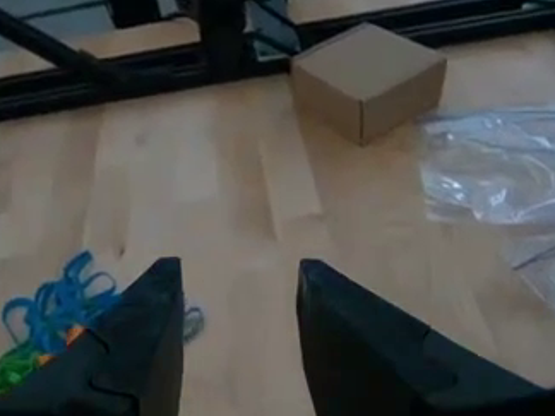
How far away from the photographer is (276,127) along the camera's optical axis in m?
0.575

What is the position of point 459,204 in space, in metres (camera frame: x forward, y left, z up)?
(0.481, -0.144, 0.003)

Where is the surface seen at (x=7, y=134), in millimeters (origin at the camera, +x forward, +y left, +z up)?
(606, 314, 86)

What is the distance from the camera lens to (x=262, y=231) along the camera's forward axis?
1.563 ft

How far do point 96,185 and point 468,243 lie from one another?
33.3cm

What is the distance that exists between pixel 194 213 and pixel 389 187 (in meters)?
0.171

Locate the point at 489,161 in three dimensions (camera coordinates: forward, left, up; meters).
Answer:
(0.512, -0.177, 0.040)

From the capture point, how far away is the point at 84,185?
0.533 m

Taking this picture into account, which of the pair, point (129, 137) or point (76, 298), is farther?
point (129, 137)

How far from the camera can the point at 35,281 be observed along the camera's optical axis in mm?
451

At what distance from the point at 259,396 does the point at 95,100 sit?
1.357 feet

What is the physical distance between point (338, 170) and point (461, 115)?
137 millimetres

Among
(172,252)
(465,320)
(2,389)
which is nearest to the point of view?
(2,389)

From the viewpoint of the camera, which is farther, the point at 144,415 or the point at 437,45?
the point at 437,45

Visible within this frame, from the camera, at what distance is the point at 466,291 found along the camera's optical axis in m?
0.424

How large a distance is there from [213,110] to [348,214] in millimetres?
208

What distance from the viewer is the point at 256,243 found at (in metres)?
0.467

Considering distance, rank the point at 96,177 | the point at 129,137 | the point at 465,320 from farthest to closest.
the point at 129,137
the point at 96,177
the point at 465,320

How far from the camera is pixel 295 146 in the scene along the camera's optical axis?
551mm

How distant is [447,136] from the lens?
54.0cm

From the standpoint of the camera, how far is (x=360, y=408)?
0.251 feet

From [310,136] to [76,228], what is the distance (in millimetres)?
243

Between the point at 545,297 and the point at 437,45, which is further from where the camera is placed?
the point at 437,45
